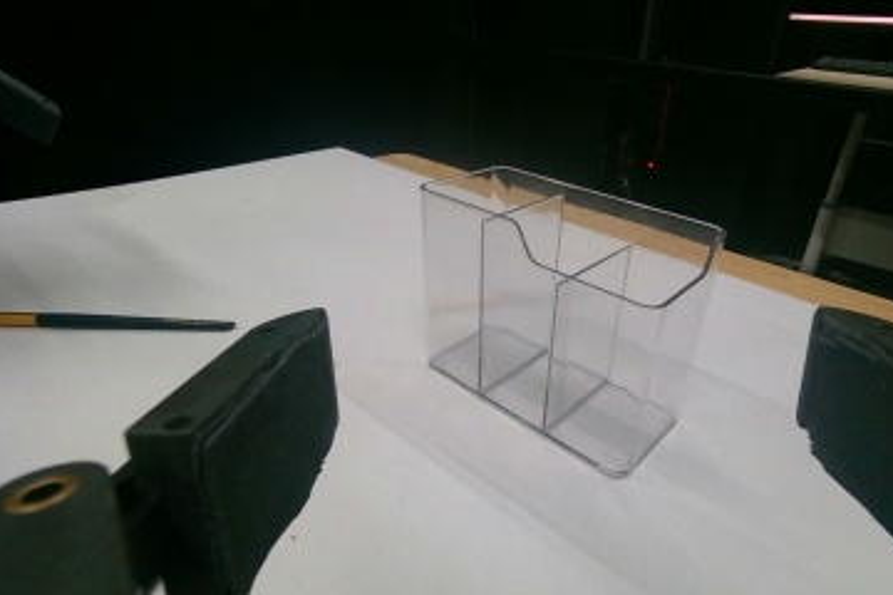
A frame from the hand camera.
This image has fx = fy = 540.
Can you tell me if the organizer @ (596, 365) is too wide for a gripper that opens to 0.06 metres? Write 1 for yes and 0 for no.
1
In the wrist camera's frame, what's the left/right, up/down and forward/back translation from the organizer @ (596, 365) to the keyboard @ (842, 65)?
Right by 0.726 metres; up by 0.568 metres; forward by 1.032 metres
